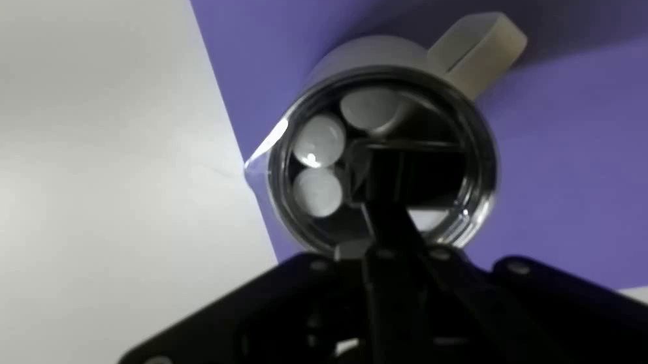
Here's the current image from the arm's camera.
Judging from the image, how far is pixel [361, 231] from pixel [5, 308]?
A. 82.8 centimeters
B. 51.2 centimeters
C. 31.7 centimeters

C. 31.7 centimeters

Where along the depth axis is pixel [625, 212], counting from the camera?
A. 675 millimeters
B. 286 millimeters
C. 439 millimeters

B. 286 millimeters

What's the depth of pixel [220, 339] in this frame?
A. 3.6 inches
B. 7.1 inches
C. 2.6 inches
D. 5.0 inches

A. 3.6 inches

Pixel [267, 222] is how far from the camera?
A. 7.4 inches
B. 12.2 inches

B. 12.2 inches

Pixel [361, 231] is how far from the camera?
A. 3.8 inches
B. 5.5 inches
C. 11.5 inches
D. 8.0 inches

D. 8.0 inches

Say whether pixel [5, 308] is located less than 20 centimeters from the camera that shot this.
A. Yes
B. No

B. No

